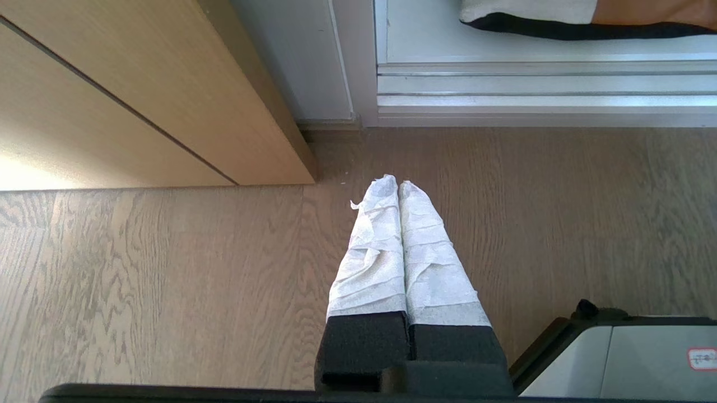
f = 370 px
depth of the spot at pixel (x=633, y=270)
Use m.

The depth is 0.683 meters.

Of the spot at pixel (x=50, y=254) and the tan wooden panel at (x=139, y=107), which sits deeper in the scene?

That would be the spot at pixel (x=50, y=254).

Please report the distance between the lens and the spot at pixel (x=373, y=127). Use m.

The depth is 0.772 meters.

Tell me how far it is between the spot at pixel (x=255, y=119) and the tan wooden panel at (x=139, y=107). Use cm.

~12.6 centimeters

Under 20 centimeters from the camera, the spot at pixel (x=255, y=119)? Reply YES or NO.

NO

